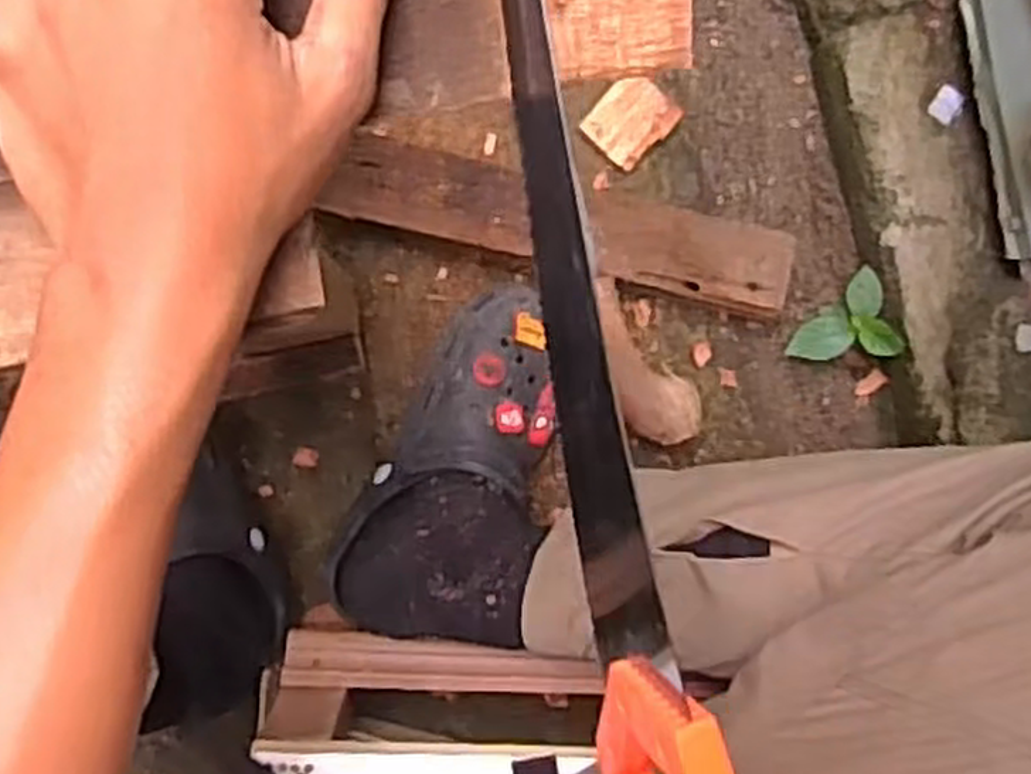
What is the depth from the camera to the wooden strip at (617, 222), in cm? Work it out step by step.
Edges: (336, 168), (789, 280)
True size across the line of sight ≈ 33.0 cm
Size in pixels = sqrt((789 - 336)^2 + (280 - 168)^2) = 467 px
Focal length ≈ 1070 px
Depth = focal length * true size / size in pixels = 1070 * 33.0 / 467 = 75.6 cm
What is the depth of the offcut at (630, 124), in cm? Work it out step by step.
Edges: (660, 88), (599, 151)
True size across the line of sight ≈ 6.5 cm
Size in pixels = sqrt((660 - 599)^2 + (151 - 88)^2) = 88 px
Depth = focal length * true size / size in pixels = 1070 * 6.5 / 88 = 79.0 cm
